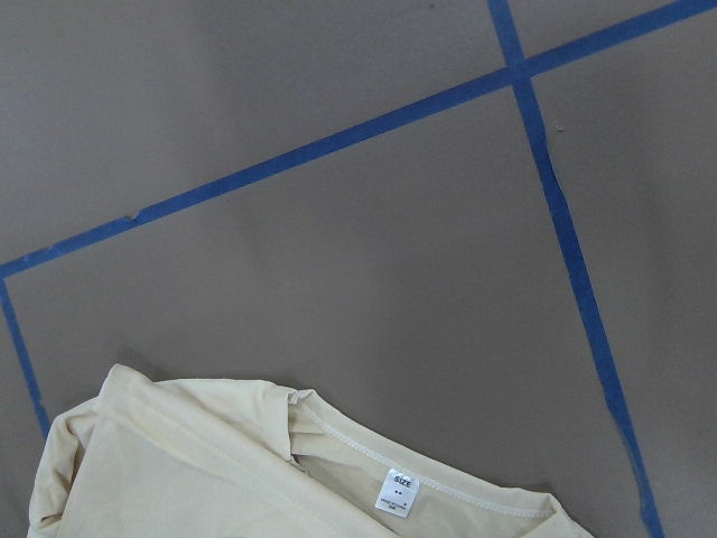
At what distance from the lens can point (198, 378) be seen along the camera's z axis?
1.145ft

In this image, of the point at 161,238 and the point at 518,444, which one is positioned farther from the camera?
the point at 161,238

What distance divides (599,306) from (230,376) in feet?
0.759

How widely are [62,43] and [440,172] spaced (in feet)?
0.897

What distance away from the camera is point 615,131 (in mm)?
274

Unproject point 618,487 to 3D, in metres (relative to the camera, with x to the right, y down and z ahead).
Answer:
(0.146, 0.124, 0.291)

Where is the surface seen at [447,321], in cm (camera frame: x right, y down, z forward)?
(5.2, 3.2, 30.5)

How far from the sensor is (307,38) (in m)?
0.310

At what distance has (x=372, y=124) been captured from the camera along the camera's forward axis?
30.5 cm

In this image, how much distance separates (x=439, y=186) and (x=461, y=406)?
130mm

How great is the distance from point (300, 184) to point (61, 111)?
0.182 m

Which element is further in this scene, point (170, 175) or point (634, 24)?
point (170, 175)

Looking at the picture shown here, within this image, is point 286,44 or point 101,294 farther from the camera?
point 101,294

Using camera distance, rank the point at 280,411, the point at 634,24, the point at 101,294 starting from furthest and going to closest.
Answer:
1. the point at 101,294
2. the point at 280,411
3. the point at 634,24

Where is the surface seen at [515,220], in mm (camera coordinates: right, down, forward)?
(87, -26, 290)

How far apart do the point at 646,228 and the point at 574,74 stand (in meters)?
0.090

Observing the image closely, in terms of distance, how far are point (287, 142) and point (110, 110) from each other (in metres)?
0.129

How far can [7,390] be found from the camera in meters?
0.390

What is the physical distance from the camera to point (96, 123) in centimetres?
35.0

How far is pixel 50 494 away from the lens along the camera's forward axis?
38.3 centimetres

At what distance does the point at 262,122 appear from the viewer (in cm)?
32.1

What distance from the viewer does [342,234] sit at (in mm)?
316

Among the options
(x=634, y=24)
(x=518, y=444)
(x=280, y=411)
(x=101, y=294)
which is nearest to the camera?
(x=634, y=24)
